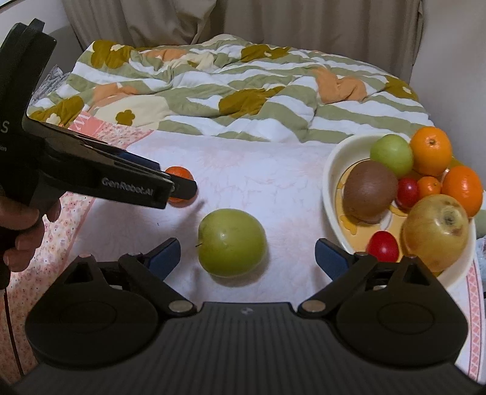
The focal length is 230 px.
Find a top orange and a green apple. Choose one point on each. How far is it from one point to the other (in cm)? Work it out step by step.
Top orange: pixel (431, 145), depth ≈ 18.6 cm
Green apple: pixel (231, 246), depth ≈ 15.5 cm
Difference across the image ≈ 23.1 cm
Depth difference = 18.6 − 15.5 = 3.1 cm
Distance = √(difference across the image² + depth difference²) = √(23.1² + 3.1²) = 23.3 cm
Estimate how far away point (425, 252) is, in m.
0.14
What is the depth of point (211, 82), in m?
0.72
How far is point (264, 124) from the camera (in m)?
0.53
